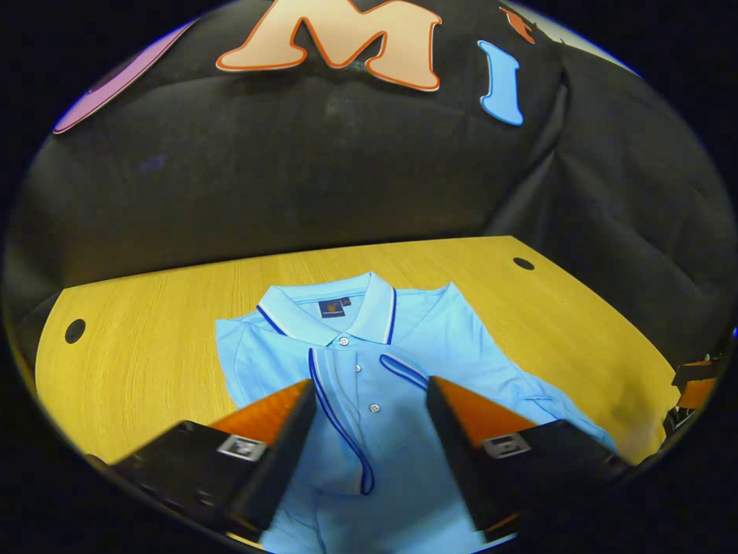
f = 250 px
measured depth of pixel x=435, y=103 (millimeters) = 306
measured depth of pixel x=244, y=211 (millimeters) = 305
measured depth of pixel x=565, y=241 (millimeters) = 528
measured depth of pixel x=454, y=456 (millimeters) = 78
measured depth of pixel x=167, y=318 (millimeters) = 228
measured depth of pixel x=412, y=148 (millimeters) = 345
